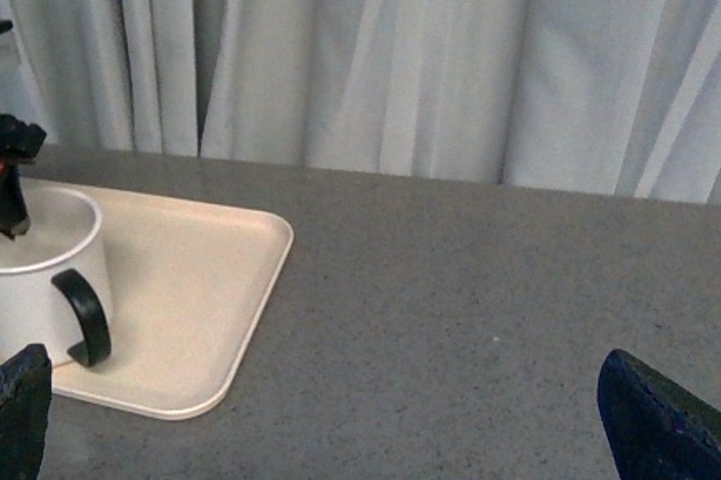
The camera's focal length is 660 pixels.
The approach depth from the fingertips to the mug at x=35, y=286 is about 23cm.
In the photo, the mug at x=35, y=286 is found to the left of the gripper.
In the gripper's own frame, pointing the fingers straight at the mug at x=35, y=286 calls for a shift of 14cm to the left and 15cm down.
